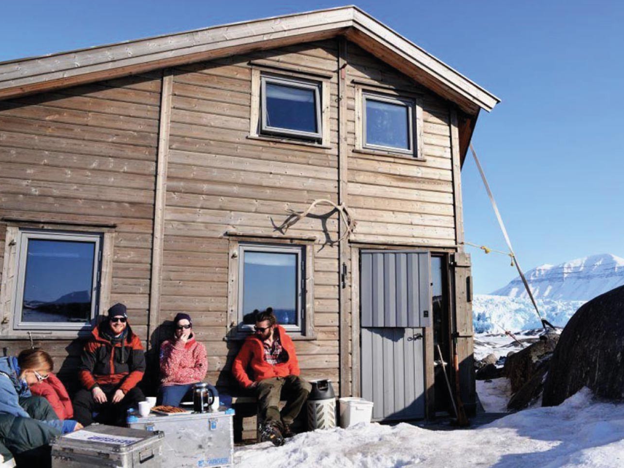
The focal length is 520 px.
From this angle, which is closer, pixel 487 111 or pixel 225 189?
pixel 225 189

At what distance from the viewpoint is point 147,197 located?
6.11 meters

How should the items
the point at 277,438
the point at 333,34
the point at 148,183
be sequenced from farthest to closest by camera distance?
the point at 333,34
the point at 148,183
the point at 277,438

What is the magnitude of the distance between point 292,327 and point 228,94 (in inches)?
122

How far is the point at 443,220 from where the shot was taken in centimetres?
748

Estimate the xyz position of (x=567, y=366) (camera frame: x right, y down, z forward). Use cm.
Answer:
(295, 153, 602)

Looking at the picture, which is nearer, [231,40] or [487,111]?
[231,40]

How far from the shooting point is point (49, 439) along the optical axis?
3925 millimetres

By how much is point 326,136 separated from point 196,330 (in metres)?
3.06

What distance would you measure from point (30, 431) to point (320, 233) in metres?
3.95

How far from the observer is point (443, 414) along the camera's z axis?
7.18m

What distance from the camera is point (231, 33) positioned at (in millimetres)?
6456

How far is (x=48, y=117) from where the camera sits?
5.94m

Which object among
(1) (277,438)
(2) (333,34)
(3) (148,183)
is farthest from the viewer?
(2) (333,34)

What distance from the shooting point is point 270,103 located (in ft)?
22.9

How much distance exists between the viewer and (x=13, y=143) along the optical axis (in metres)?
5.76

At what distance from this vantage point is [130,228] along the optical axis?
236 inches

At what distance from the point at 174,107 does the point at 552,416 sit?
5387 mm

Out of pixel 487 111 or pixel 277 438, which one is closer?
pixel 277 438

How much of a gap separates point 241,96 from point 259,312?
2.81 m

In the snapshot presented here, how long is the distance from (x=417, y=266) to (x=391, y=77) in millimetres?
2792

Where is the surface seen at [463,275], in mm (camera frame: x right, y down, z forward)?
(2157, 592, 7396)

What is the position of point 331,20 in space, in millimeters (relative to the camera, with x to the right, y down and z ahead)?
(266, -2889, 7018)
